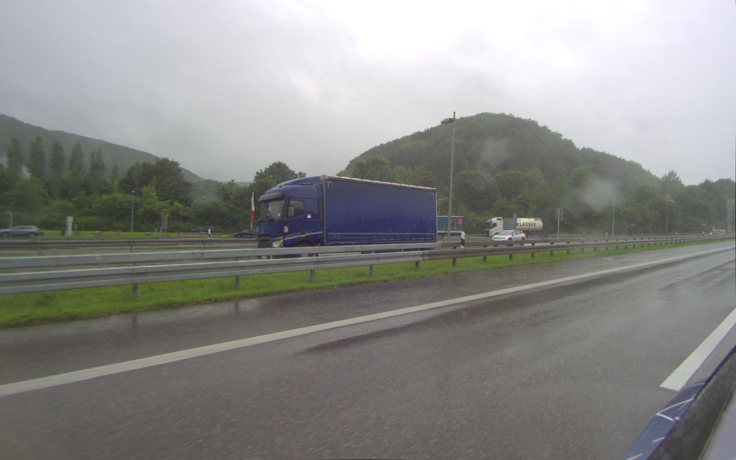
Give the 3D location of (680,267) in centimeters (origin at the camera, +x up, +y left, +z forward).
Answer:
(-154, -1215, 1458)

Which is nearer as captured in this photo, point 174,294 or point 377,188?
point 174,294

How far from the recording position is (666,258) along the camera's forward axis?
1903 centimetres

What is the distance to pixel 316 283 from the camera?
30.4 ft

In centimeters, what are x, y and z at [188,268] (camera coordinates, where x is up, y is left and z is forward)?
(-82, 345, 752)

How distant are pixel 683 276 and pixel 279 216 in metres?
14.2

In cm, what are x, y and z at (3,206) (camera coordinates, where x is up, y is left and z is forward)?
(388, 7386, 7816)

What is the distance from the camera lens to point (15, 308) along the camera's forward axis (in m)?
6.88

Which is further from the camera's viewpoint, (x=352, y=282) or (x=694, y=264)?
(x=694, y=264)

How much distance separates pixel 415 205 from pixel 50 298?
16.8 metres

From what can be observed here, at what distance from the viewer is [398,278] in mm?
10620

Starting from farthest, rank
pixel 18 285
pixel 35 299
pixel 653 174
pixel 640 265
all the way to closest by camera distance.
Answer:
pixel 640 265 > pixel 35 299 > pixel 18 285 > pixel 653 174

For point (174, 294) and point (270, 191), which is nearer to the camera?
point (174, 294)

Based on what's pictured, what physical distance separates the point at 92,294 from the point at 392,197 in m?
14.5

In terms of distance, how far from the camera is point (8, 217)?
7650cm

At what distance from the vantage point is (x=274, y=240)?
16.4 metres

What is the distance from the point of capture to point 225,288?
8179mm

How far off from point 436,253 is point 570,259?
9.84 m

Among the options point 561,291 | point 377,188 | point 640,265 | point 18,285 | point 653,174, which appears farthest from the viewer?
point 377,188

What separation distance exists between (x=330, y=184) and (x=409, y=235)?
18.9 ft

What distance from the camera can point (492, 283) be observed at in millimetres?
10024

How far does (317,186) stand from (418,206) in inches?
261

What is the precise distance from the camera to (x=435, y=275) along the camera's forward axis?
462 inches
